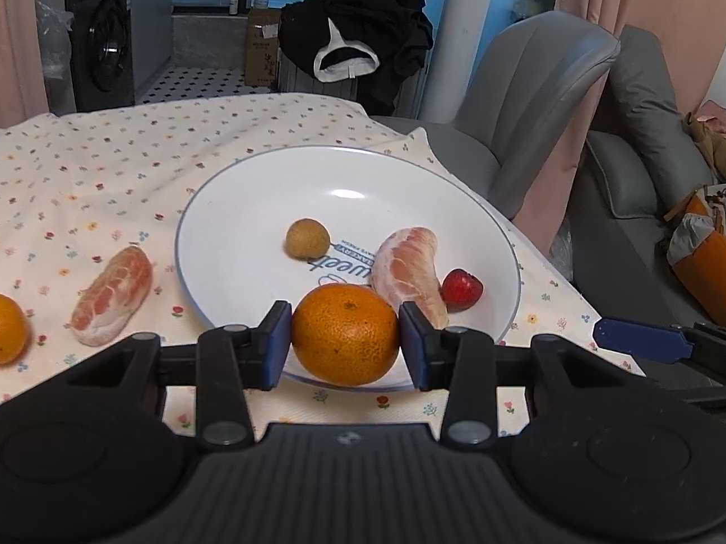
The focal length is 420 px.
Rotate the picture so its right edge becomes the top. Is the kiwi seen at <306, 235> now below or above the dark red fruit seen at <462, 288>?

below

Claim one: the large orange seen at <343, 326> sits left of the dark red fruit seen at <462, 288>. Claim two: the large orange seen at <343, 326> sits right of the dark red fruit seen at <462, 288>. Which claim is true, the first claim or the second claim?

the first claim

To make 'the large orange seen at <343, 326> is ___ the camera than the peeled pomelo segment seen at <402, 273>' false, which would you put in the blank, closer to or farther from?

farther from

If the photo were read like a map with north at the top, which of the kiwi or the large orange seen at <343, 326> would be further north?

the kiwi

